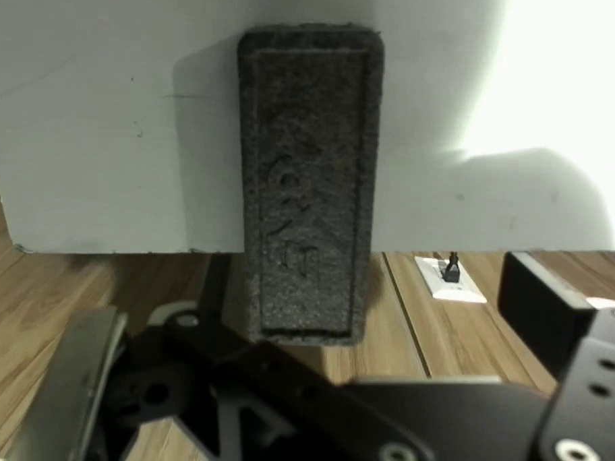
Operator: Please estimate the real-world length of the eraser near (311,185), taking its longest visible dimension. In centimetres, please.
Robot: 11.4 centimetres
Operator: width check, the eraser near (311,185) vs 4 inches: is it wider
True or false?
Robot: false
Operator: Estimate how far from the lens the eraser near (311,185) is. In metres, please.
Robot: 0.169 metres
